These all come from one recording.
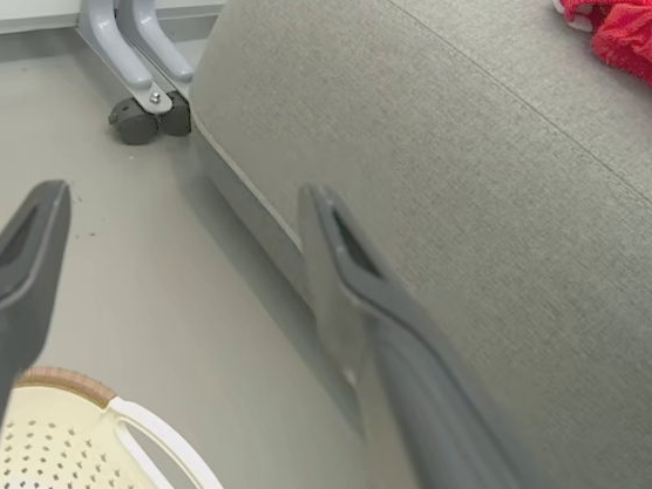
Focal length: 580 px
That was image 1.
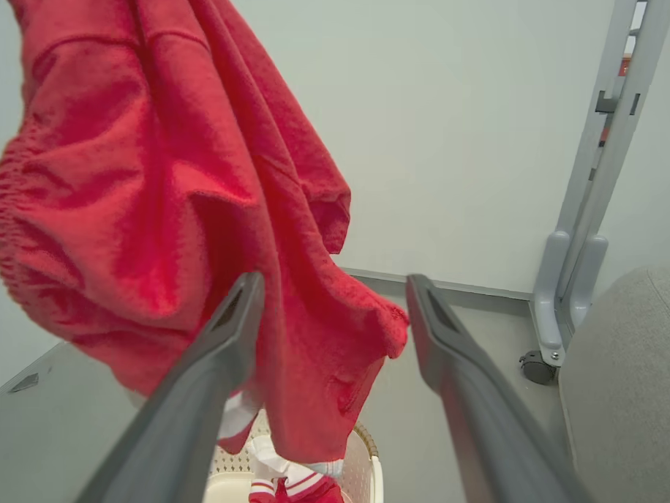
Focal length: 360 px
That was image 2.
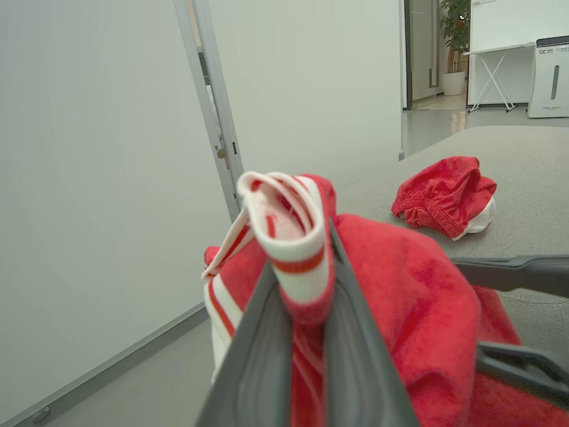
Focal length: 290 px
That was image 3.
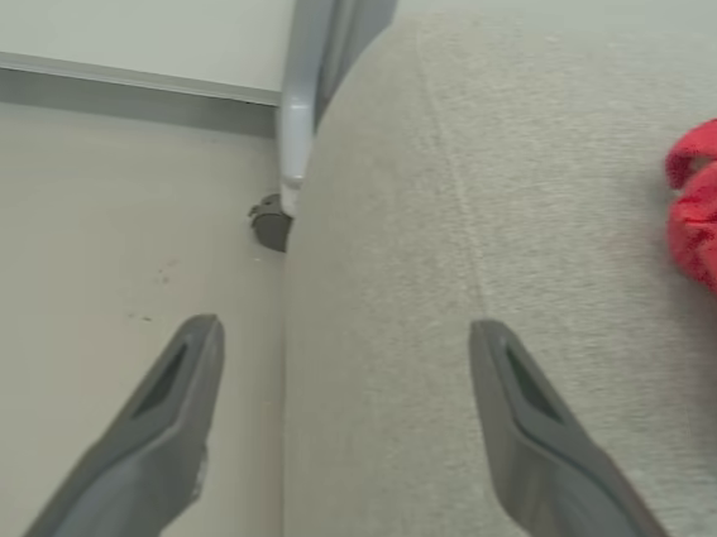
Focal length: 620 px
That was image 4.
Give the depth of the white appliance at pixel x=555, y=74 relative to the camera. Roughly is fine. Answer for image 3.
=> Roughly 237 cm from the viewpoint.
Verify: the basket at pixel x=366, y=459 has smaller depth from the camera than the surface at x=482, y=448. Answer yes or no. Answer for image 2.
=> no
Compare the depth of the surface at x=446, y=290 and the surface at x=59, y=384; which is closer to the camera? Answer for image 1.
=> The closer one is the surface at x=59, y=384.
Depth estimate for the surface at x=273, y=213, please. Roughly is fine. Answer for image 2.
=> 14 cm, roughly.
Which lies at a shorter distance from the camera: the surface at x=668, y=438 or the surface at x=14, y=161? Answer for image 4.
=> That's the surface at x=668, y=438.
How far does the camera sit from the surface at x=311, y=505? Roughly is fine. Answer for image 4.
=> Around 30 cm.
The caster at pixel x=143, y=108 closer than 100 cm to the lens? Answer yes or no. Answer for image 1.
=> yes
